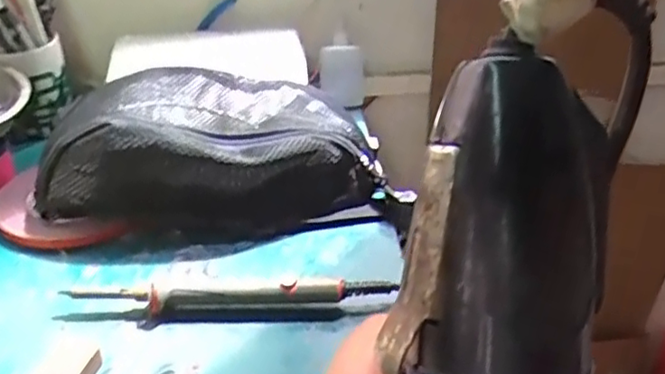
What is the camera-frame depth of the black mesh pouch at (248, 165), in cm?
54.5
